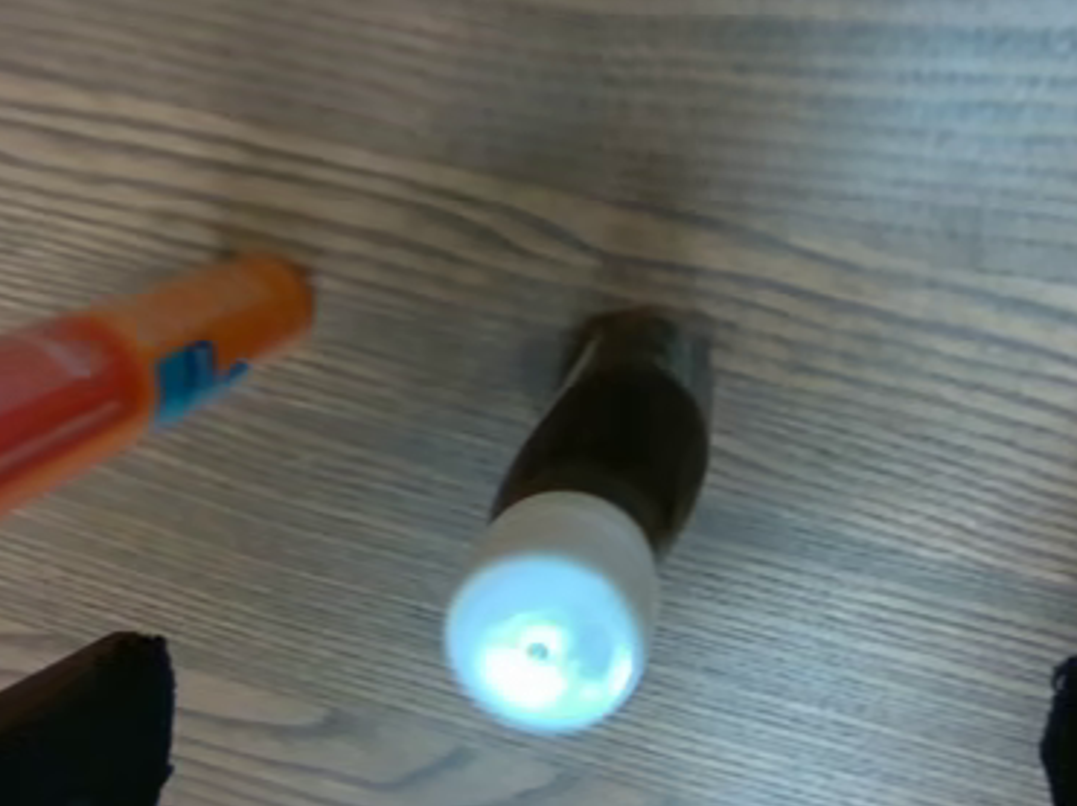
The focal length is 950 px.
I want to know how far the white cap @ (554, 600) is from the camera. 5.0 inches
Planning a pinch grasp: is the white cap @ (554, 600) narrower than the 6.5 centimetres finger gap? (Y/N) Y
